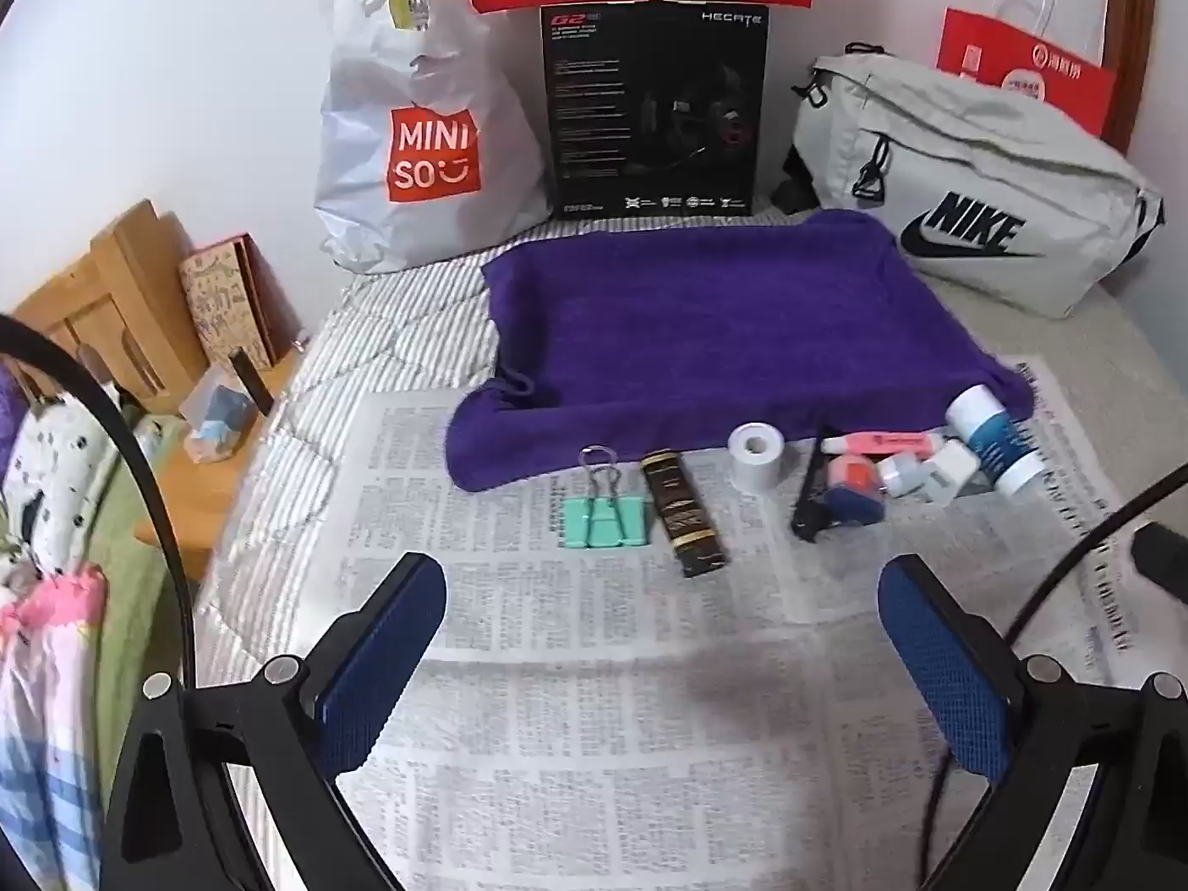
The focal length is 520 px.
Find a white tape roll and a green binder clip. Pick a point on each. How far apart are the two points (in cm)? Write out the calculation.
White tape roll: at (757, 446), depth ≈ 28.4 cm
Green binder clip: at (607, 518), depth ≈ 26.5 cm
Gap across the image ≈ 8.9 cm
Depth gap = 28.4 - 26.5 = 1.9 cm
Straight-line distance = sqrt(gap across the image^2 + depth gap^2) = sqrt(8.9^2 + 1.9^2) = 9.1 cm
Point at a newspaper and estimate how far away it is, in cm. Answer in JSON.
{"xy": [607, 736], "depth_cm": 19.2}
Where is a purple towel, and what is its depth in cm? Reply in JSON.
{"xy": [639, 343], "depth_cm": 37.4}
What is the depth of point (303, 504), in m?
0.279
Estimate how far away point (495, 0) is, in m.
0.341
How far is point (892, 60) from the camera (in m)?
0.384
